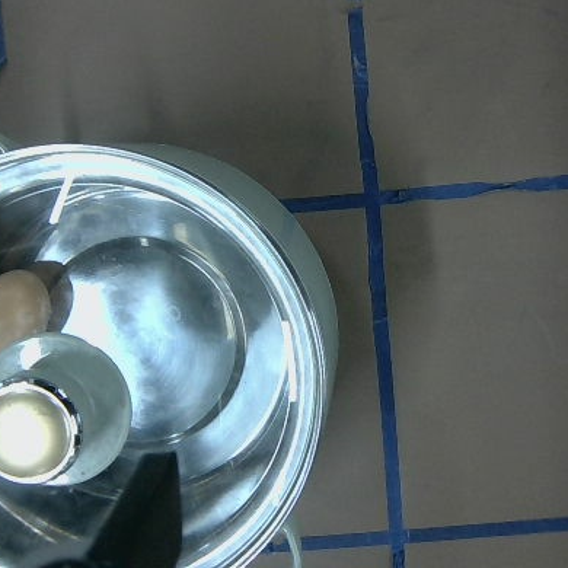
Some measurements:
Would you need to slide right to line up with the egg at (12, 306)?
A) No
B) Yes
A
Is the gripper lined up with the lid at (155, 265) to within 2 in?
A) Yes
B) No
B
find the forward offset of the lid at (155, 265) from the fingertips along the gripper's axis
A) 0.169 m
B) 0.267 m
B
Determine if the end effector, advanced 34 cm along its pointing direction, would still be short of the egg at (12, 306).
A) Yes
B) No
B
